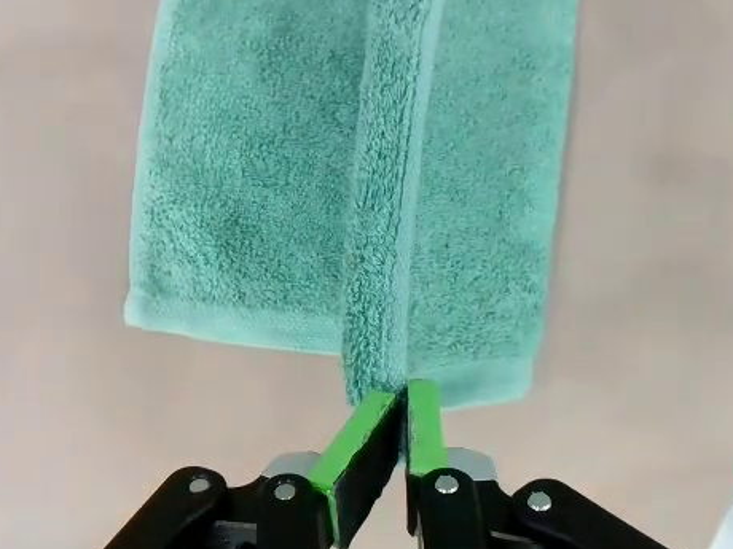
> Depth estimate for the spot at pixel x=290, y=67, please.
The spot at pixel x=290, y=67 appears at a camera distance of 0.243 m.
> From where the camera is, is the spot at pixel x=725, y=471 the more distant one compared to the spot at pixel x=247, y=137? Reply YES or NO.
YES
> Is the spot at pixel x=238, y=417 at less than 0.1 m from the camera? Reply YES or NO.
NO
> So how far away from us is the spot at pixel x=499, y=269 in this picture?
From where the picture was taken, the spot at pixel x=499, y=269 is about 0.256 m away.
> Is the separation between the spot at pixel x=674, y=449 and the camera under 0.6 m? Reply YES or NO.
YES
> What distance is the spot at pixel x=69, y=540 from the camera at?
Seen from the camera, the spot at pixel x=69, y=540 lies at a depth of 0.278 m.
